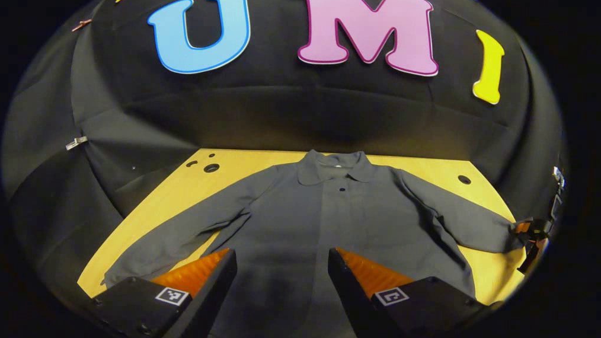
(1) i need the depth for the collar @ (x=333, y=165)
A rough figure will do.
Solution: Approx. 55 centimeters.
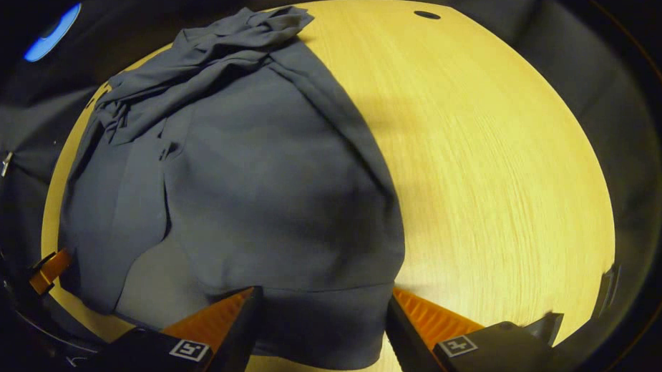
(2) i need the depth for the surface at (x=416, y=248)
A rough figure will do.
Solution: Approx. 15 centimeters.
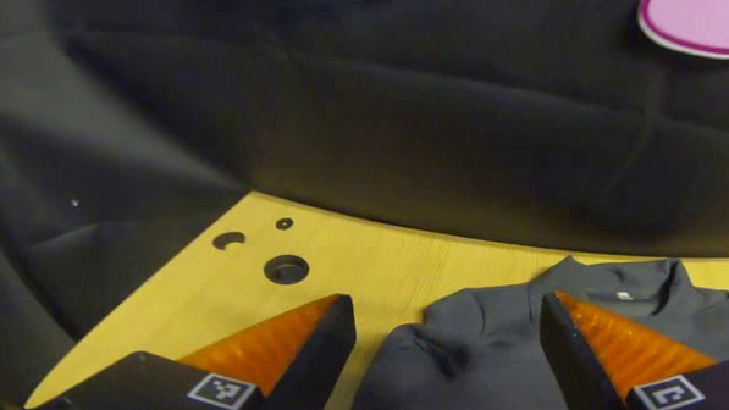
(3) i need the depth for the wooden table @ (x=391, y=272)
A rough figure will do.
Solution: Approx. 45 centimeters.
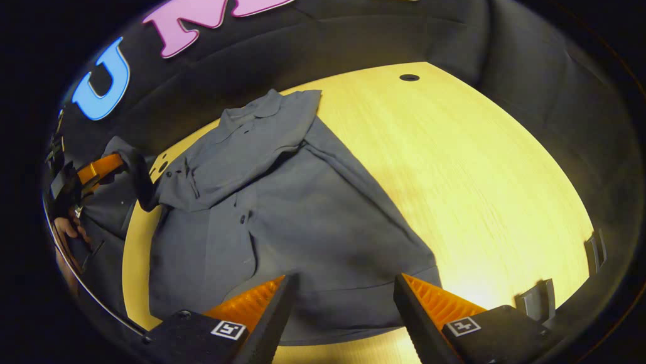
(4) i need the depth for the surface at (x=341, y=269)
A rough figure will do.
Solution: Approx. 20 centimeters.
